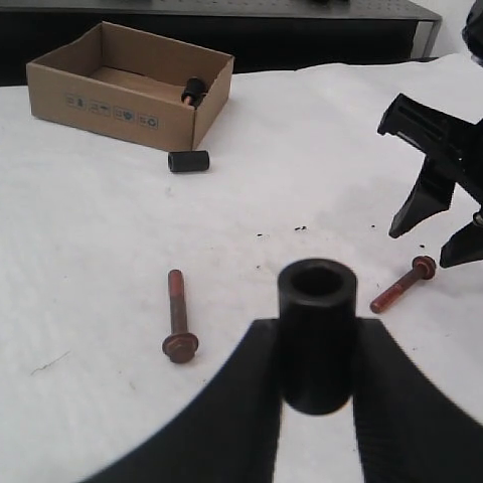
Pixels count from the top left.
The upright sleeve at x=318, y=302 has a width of 1.7 centimetres.
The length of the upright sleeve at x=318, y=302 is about 3.5 centimetres.
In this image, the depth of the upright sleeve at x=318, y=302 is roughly 10.2 centimetres.
